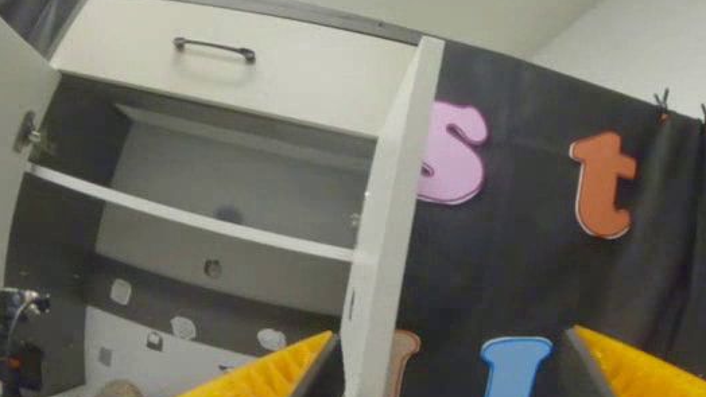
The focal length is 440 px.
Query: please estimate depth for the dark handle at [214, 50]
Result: about 49.5 centimetres
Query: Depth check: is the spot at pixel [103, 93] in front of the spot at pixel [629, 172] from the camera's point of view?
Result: yes
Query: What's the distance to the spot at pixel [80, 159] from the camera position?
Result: about 60.5 centimetres
